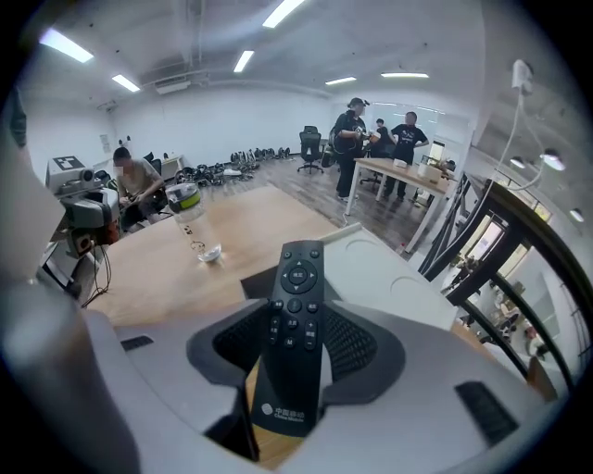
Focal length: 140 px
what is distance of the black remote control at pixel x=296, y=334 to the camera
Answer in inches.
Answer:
roughly 3.4 in
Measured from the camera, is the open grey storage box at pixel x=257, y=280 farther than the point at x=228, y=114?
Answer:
no
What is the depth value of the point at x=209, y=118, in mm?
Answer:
roughly 3182 mm
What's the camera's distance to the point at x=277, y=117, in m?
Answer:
roughly 4.204 m
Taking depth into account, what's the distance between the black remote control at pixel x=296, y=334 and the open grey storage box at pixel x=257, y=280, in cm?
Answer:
roughly 14.5 cm
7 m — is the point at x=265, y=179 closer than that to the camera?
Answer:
yes
